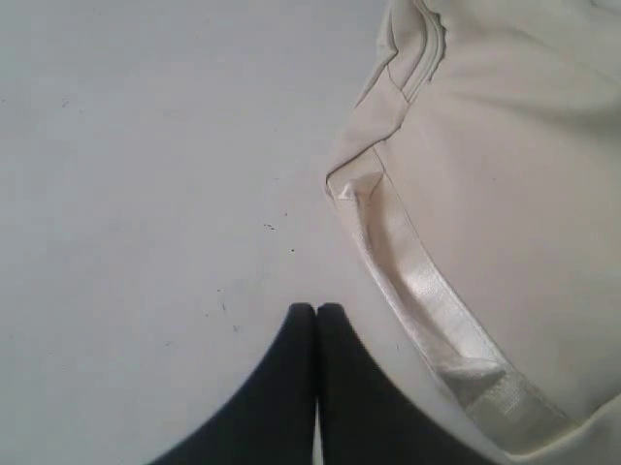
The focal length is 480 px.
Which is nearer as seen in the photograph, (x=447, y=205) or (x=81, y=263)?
(x=447, y=205)

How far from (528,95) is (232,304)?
0.189 metres

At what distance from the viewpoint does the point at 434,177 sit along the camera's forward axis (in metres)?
0.272

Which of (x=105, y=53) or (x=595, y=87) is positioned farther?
(x=105, y=53)

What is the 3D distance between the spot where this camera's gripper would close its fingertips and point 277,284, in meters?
0.170

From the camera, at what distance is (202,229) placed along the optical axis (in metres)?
0.322

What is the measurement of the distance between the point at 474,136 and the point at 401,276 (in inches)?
3.35

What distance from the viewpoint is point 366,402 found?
0.246 feet

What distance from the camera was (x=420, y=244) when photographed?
0.261 m

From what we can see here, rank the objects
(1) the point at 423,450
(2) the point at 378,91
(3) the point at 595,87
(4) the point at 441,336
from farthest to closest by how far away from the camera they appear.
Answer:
(2) the point at 378,91, (4) the point at 441,336, (3) the point at 595,87, (1) the point at 423,450

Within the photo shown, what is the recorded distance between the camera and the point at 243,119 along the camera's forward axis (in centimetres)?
41.5

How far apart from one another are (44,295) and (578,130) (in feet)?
0.970

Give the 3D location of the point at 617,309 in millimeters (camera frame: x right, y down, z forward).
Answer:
(118, 38, 184)

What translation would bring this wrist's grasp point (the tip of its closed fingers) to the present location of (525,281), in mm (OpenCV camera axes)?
(93, -1, 91)

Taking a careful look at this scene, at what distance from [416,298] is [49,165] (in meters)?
0.299

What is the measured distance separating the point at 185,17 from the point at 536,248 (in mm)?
507

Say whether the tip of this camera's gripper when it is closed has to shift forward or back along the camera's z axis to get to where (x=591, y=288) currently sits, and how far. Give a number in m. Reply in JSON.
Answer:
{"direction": "forward", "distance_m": 0.072}

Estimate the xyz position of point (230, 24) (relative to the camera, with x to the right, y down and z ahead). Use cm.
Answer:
(-9.1, -21.8, 56.0)

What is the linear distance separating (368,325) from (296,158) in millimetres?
157

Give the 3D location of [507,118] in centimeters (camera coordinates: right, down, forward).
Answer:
(9.7, -4.5, 23.4)

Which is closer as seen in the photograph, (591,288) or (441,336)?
(591,288)

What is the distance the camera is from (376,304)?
27.3cm

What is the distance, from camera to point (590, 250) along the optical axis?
195 mm

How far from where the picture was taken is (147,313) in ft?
0.910

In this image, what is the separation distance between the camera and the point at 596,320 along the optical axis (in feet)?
0.618

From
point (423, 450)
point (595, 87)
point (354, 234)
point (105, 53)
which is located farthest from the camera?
point (105, 53)

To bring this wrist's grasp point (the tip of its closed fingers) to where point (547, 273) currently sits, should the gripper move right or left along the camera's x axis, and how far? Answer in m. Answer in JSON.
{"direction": "right", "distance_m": 0.100}
